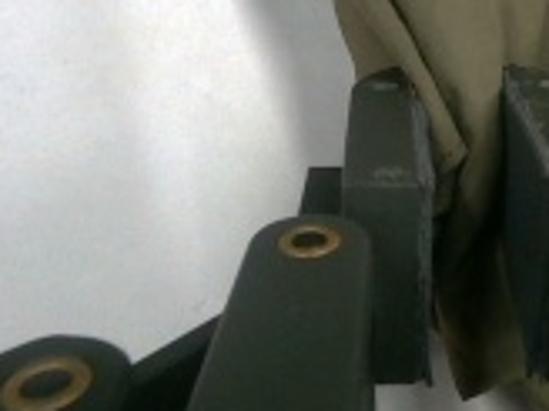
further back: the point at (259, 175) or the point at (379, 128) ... the point at (259, 175)
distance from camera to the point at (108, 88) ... 4.5 inches
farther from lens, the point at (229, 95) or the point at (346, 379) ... the point at (229, 95)
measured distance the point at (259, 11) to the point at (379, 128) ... 1.8 inches
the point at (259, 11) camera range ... 4.7 inches
